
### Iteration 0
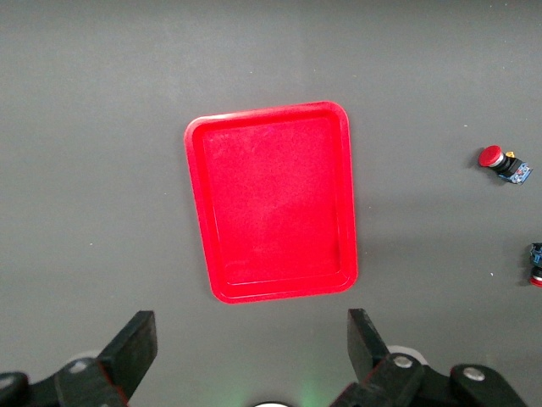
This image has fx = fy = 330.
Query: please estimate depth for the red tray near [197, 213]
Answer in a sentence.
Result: The camera's distance to the red tray near [197, 213] comes out to 22.0 inches.
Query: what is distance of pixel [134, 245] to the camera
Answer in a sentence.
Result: In this image, the depth of pixel [134, 245] is roughly 23.6 inches.
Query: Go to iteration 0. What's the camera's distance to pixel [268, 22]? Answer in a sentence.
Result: Pixel [268, 22] appears at a camera distance of 20.1 inches.

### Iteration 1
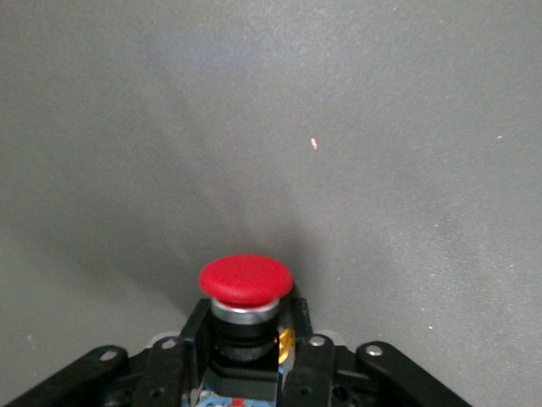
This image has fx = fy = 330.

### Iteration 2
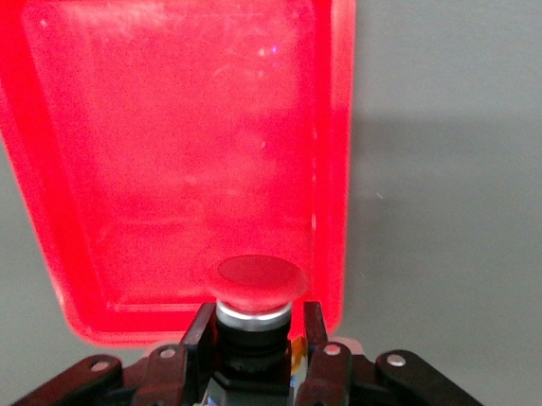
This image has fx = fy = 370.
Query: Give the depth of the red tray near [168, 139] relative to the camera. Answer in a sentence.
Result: The red tray near [168, 139] has a depth from the camera of 12.3 inches.
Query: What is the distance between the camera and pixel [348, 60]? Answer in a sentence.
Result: The range from the camera to pixel [348, 60] is 10.3 inches.

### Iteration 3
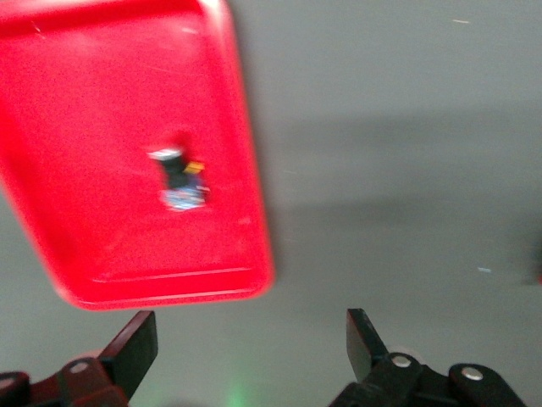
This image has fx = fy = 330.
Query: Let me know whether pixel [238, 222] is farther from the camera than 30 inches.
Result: no
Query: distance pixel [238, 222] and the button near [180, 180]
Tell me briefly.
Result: Straight-line distance, pixel [238, 222] to the button near [180, 180]: 3.5 inches.
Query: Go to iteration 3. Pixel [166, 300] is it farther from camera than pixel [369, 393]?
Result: yes

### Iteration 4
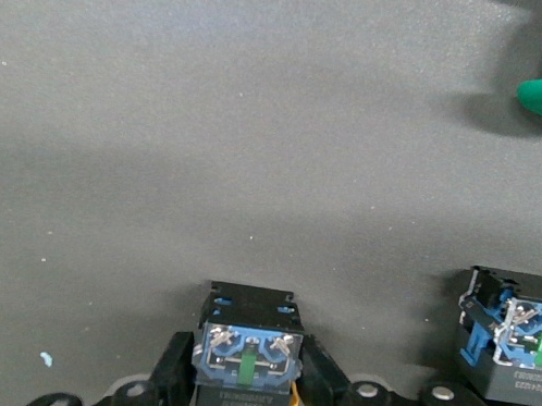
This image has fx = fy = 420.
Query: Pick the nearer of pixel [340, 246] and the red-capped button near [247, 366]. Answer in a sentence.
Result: In the depth comparison of pixel [340, 246] and the red-capped button near [247, 366], the closer one is the red-capped button near [247, 366].
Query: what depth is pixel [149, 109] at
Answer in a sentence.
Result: From where the picture was taken, pixel [149, 109] is about 5.8 inches away.
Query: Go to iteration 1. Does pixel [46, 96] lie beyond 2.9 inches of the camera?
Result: yes
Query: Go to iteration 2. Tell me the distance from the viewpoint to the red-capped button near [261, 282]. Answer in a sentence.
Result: From the lens, the red-capped button near [261, 282] is about 5.2 inches away.

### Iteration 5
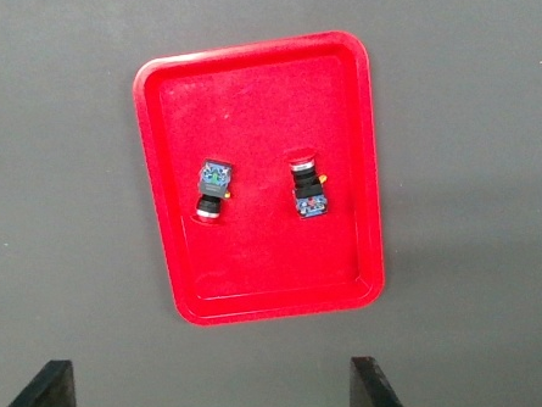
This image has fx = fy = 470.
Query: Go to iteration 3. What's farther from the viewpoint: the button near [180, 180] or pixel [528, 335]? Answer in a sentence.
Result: Of the button near [180, 180] and pixel [528, 335], the more remote from the camera is pixel [528, 335].
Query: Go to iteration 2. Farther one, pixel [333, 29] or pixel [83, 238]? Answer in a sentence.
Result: Measured from the camera, the farther of pixel [333, 29] and pixel [83, 238] is pixel [83, 238].
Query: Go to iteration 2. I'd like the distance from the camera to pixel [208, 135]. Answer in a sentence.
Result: Pixel [208, 135] sits 12.2 inches from the camera.
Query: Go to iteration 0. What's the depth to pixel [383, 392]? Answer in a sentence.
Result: Looking through the camera, pixel [383, 392] is about 3.4 inches away.
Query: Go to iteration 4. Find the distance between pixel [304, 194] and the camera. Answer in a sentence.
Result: From where the picture was taken, pixel [304, 194] is about 6.0 inches away.
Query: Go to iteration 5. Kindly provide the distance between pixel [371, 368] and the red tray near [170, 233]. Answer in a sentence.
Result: Going straight from pixel [371, 368] to the red tray near [170, 233] covers 18.2 inches.
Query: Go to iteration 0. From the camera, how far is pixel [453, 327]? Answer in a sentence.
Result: The distance between the lens and pixel [453, 327] is 25.5 inches.
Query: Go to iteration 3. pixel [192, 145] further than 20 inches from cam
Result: no
